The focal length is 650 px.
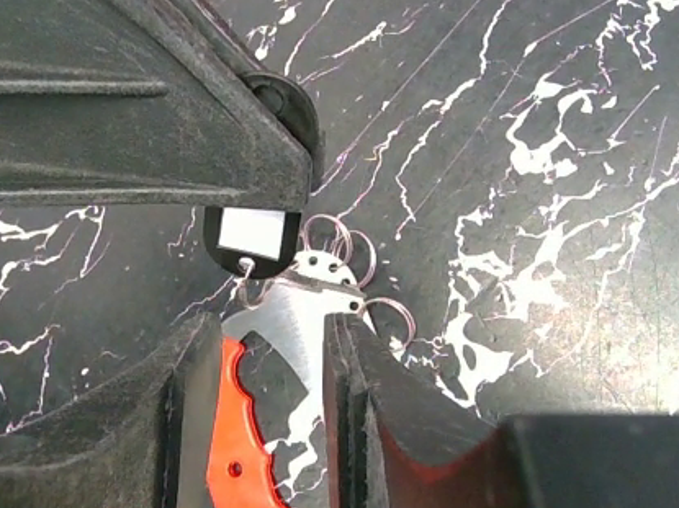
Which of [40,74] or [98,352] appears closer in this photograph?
[40,74]

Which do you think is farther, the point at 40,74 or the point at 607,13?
the point at 607,13

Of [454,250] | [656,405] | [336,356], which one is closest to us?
[336,356]

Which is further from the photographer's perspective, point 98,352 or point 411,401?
point 98,352

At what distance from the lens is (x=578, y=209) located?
24.8 cm

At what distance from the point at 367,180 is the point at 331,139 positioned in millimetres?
26

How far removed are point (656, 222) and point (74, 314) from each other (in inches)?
10.09

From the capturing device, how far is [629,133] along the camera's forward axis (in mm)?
248

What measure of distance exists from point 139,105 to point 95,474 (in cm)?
8.5

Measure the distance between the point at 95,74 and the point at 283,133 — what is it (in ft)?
0.122

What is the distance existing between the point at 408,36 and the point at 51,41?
19.4 cm

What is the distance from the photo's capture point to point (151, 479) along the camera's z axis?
7.3 cm

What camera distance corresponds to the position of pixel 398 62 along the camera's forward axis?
28.2cm

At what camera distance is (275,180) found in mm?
129

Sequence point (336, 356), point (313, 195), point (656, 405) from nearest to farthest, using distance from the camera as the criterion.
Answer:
point (336, 356)
point (656, 405)
point (313, 195)

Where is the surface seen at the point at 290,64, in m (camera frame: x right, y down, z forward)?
(-0.023, -0.088, 0.297)

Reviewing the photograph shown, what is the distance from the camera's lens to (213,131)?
0.406ft

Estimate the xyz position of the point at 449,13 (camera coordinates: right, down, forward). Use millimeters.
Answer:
(47, -104, 279)

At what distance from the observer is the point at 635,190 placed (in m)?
0.244

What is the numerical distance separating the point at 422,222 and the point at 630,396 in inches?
3.89

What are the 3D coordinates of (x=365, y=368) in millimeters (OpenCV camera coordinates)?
(4, 18, 104)

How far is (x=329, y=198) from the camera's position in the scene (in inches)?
10.97

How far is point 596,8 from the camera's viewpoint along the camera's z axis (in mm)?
262
